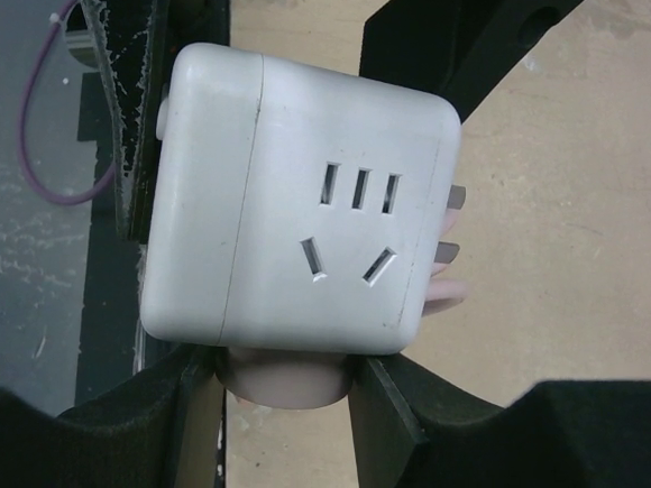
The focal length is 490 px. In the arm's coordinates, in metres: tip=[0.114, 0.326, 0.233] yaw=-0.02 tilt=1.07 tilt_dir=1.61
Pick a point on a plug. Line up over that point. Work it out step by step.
Plug: at (312, 150)
Going straight down, the gripper lands at: (286, 311)
Offset right in the picture ≈ 0.012 m
Offset up in the picture ≈ 0.024 m
Picture right, in the arm's axes = (cos(yaw), sin(yaw)) = (cos(-0.02), sin(-0.02)) = (1.000, -0.020)
Picture up, in the arm's axes = (-sin(yaw), cos(yaw)) = (0.020, 1.000)
Move = offset right × picture right + offset up × picture up = 0.012 × (1.000, -0.020) + 0.024 × (0.020, 1.000) = (0.012, 0.024) m
Target = tip + move = (0.114, 0.326) + (0.012, 0.024) = (0.126, 0.350) m
Length of the move = √(0.012² + 0.024²) = 0.027 m
Already lined up (within 0.02 m)? 0.027 ≥ 0.02, so no
